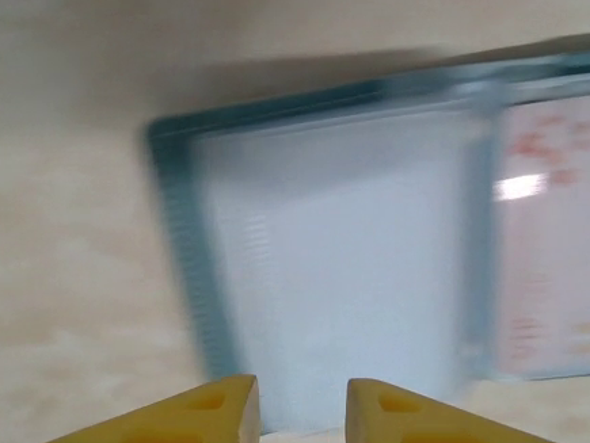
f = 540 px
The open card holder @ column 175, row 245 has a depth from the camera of 15.2 centimetres.
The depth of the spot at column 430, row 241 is 14.8 centimetres.
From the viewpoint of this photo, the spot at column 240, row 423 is 7.3 centimetres away.
